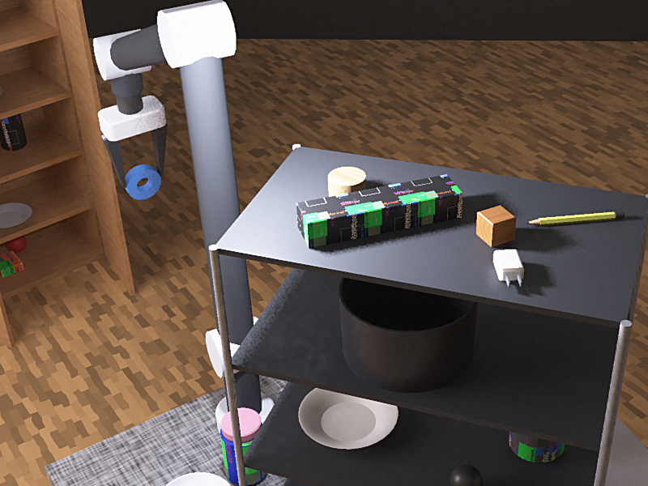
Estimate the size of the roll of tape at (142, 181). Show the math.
True size ≈ 6.9 cm
Edge pixels: (126, 190), (158, 174)
Apparent size = √((158 − 126)² + (190 − 174)²) = 36 px
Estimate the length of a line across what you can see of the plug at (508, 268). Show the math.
True size ≈ 3.9 cm
Edge pixels: (507, 250), (509, 284)
Apparent size = √((509 − 507)² + (284 − 250)²) = 34 px
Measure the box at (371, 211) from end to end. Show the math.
True size ≈ 19.6 cm
Edge pixels: (298, 226), (462, 193)
Apparent size = √((462 − 298)² + (226 − 193)²) = 167 px
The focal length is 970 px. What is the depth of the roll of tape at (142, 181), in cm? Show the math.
Depth = focal length × true size / apparent size = 970 × 6.9 / 36 = 185.9 cm
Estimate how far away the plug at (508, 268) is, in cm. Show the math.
Depth = focal length × true size / apparent size = 970 × 3.9 / 34 = 111.3 cm
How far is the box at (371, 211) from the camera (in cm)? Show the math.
Depth = focal length × true size / apparent size = 970 × 19.6 / 167 = 113.8 cm
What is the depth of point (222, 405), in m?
1.64
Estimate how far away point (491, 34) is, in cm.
457.1
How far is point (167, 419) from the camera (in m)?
1.67
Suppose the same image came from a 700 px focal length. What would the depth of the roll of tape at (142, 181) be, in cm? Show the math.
Depth = focal length × true size / apparent size = 700 × 6.9 / 36 = 134.2 cm
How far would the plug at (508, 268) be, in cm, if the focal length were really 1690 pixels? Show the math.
Depth = focal length × true size / apparent size = 1690 × 3.9 / 34 = 193.9 cm
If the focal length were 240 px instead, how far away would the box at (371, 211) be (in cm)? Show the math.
Depth = focal length × true size / apparent size = 240 × 19.6 / 167 = 28.2 cm
